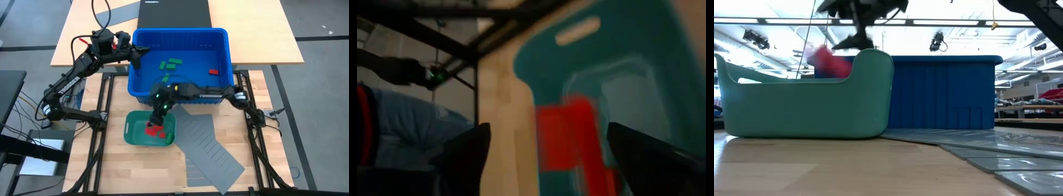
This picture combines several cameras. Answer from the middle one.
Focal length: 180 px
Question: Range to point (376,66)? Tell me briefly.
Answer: 520 mm.

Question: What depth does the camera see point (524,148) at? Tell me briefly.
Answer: Approximately 362 mm.

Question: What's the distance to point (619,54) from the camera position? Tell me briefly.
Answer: Its depth is about 263 mm.

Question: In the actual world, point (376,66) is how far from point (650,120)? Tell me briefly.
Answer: ~697 mm

